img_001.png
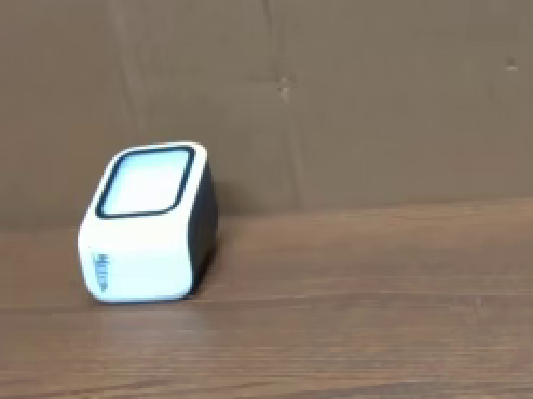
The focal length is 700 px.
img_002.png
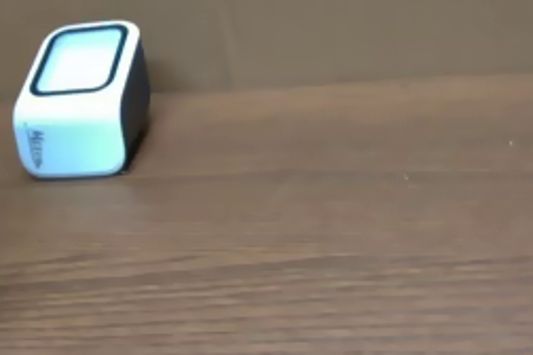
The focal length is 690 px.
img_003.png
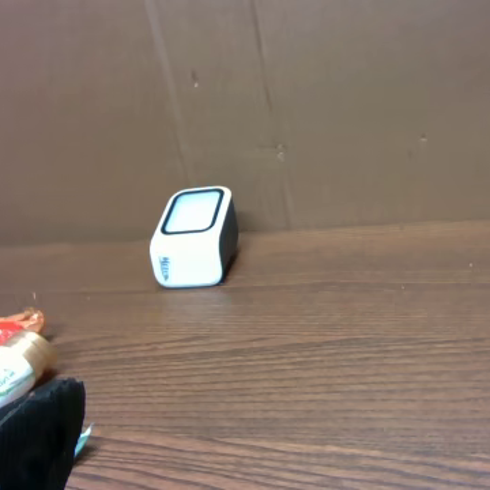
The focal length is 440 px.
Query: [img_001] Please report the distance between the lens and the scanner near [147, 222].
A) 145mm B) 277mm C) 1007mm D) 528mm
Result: D)
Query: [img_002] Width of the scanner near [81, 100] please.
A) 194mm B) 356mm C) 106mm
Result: C)
